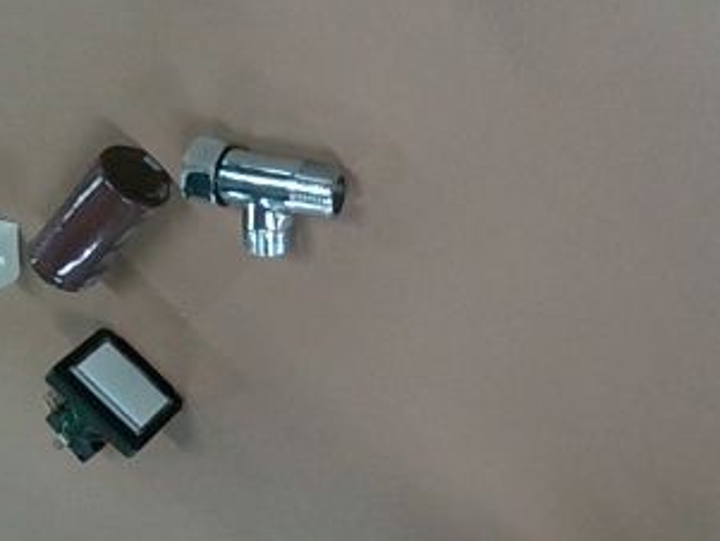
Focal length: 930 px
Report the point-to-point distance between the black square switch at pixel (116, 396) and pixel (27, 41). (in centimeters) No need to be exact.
Approximately 15 centimeters

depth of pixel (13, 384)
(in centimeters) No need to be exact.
Approximately 47 centimeters

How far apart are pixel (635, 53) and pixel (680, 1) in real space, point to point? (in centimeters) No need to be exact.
Approximately 2 centimeters

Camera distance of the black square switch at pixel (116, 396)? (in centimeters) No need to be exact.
Approximately 41 centimeters

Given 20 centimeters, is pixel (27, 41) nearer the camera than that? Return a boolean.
False

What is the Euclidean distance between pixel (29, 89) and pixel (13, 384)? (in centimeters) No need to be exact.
Approximately 15 centimeters

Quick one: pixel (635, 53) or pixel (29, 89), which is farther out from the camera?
Pixel (29, 89)

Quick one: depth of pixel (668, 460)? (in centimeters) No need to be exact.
Approximately 35 centimeters

